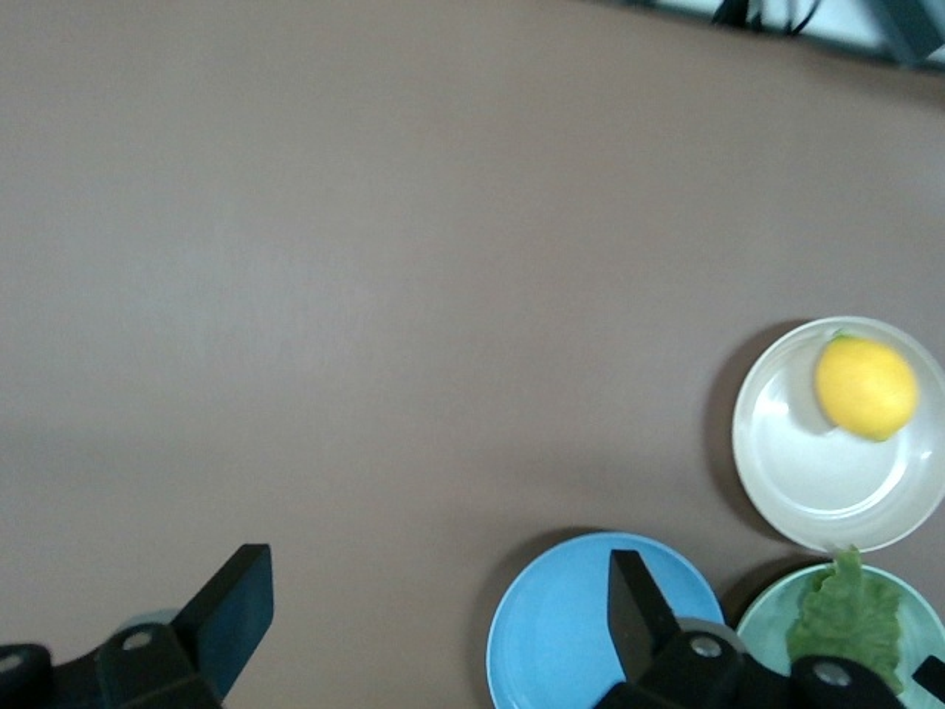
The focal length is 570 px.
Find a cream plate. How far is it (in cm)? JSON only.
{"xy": [832, 488], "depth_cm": 49.0}
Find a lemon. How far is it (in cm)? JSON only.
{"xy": [864, 383], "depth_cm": 44.2}
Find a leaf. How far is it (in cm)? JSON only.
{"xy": [848, 619], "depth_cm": 47.3}
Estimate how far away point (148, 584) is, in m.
0.46
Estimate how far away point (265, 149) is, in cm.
47.1
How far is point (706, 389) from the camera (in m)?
0.49
